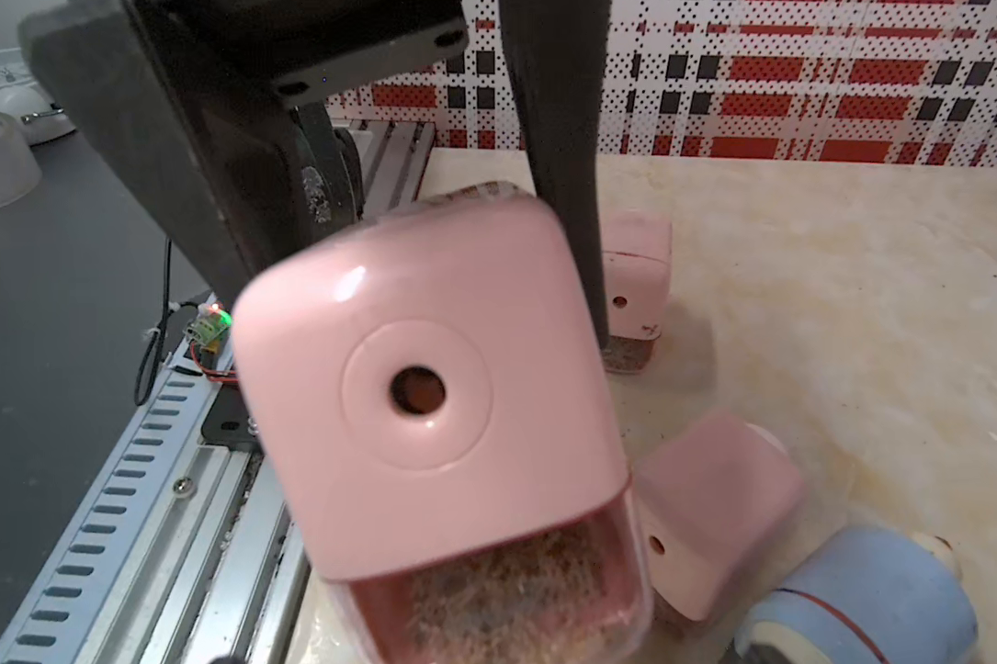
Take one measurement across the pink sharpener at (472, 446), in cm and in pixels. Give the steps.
Physical span ≈ 5.3 cm
Edge pixels: (289, 502), (611, 405)
Apparent span = √((611 - 289)² + (502 - 405)²) = 336 px
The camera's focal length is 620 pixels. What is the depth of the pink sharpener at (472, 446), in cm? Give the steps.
Depth = focal length × physical span / apparent span = 620 × 5.3 / 336 = 9.8 cm
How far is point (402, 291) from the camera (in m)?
0.09
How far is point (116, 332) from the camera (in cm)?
44.8
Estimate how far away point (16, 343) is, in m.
0.44
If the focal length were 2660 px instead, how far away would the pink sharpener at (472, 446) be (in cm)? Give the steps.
Depth = focal length × physical span / apparent span = 2660 × 5.3 / 336 = 42.0 cm
